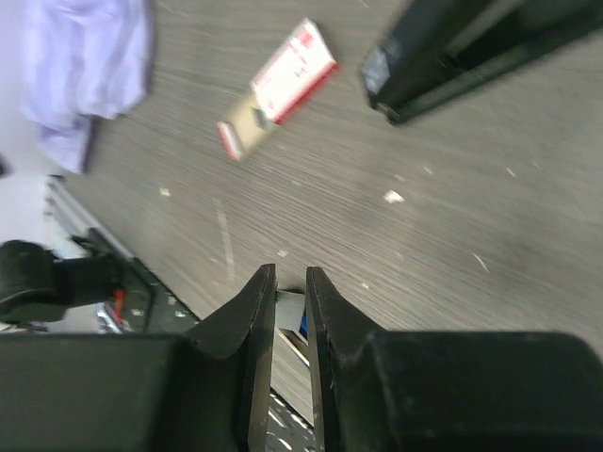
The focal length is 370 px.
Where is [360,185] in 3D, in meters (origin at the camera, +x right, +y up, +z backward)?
(0.044, 0.031, -0.253)

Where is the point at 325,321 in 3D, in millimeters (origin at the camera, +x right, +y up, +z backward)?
(7, -22, -88)

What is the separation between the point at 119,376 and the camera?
0.03 m

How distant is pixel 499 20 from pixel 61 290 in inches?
18.85

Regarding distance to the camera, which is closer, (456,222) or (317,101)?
(456,222)

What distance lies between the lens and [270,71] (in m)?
0.29

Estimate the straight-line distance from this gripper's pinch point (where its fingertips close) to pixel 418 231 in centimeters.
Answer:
11.2

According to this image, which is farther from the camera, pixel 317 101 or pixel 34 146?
pixel 34 146

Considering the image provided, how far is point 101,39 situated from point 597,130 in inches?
19.20

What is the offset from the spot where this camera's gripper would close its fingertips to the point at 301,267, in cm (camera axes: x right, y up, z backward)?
(0.6, -1.2, -14.2)

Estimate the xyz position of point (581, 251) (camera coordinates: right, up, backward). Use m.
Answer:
(0.136, -0.010, -0.175)

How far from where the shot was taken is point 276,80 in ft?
0.93

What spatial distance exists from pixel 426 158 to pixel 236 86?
0.19 m

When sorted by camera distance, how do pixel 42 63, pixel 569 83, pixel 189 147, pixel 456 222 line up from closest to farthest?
1. pixel 569 83
2. pixel 456 222
3. pixel 189 147
4. pixel 42 63

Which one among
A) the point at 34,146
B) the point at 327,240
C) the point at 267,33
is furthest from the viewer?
the point at 34,146

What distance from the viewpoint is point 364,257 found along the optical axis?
254mm

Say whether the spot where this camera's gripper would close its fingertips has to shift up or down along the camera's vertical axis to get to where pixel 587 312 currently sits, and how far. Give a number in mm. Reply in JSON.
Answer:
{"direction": "down", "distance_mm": 21}

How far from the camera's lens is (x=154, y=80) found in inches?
16.74

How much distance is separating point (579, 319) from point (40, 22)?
0.67 meters

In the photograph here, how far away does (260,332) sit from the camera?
3.30 inches

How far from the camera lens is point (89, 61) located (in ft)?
1.46

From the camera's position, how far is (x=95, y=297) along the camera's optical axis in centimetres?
46.1

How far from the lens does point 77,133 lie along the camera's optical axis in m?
0.54

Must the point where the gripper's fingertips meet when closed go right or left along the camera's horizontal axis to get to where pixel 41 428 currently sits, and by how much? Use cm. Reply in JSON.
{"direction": "left", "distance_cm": 1.8}

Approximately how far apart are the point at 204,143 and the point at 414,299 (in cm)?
24.9

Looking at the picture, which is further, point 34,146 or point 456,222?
point 34,146

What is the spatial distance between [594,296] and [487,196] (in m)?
0.07
